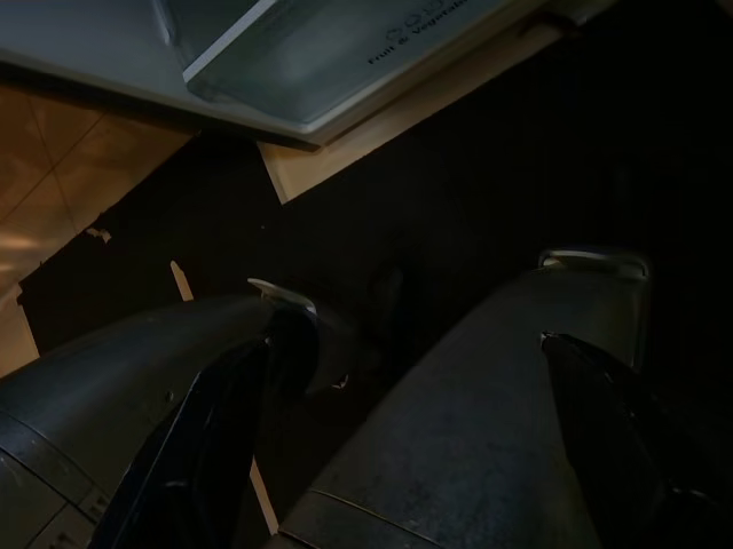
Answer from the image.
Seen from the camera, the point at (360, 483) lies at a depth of 0.111 meters.
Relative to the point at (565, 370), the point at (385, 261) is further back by 0.616 meters.
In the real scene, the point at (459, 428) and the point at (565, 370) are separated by 0.033 meters, point to point.
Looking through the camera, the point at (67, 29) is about 0.375 meters away.
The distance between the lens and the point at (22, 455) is 0.157 meters.
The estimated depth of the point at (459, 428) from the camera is 0.120 meters.
